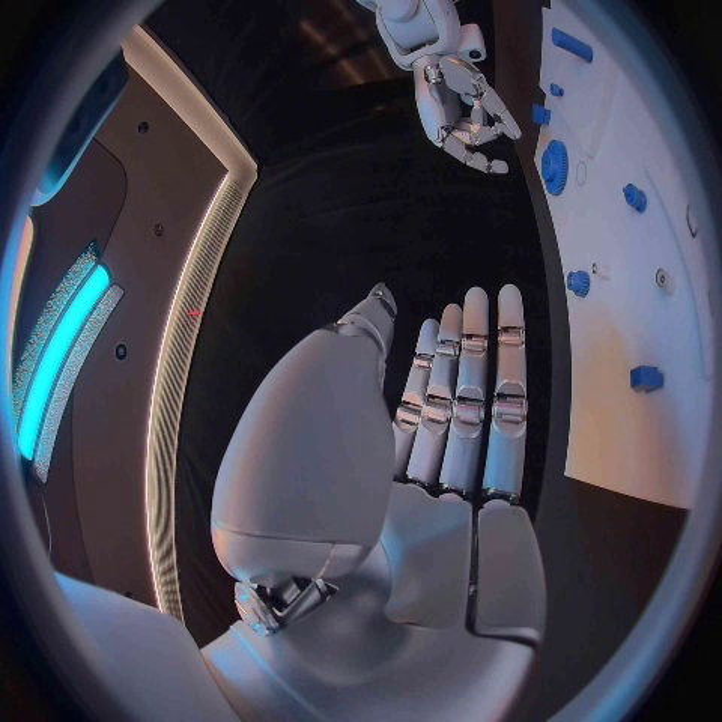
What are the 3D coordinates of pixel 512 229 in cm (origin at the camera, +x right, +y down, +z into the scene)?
(52.6, -38.0, 55.7)

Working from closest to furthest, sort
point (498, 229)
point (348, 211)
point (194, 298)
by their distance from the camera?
point (498, 229)
point (348, 211)
point (194, 298)

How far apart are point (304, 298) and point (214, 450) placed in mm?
757

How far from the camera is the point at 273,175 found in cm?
106.7

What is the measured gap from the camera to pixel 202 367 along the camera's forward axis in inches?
37.89

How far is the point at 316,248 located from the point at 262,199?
66.7 cm

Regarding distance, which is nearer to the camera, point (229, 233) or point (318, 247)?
point (318, 247)

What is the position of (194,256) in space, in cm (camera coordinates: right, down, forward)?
(-108.5, -54.9, 98.7)

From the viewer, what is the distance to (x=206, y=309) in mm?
1048

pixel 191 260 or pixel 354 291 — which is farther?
pixel 191 260

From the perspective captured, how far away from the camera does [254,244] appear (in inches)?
38.39

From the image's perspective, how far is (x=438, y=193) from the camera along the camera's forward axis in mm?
670

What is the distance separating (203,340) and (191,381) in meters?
0.215

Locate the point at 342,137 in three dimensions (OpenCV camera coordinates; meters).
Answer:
(-0.124, -1.035, 0.903)

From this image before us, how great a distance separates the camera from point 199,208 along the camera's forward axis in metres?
0.972

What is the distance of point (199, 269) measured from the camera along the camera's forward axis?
1016 millimetres

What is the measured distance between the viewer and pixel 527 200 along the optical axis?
543 mm

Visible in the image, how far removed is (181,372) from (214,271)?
55.7cm

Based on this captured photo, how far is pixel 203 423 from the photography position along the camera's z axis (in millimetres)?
889

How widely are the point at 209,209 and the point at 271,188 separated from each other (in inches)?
18.80

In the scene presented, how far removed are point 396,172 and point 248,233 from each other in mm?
871

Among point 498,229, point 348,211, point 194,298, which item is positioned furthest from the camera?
point 194,298

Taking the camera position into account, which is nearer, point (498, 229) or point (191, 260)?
point (498, 229)
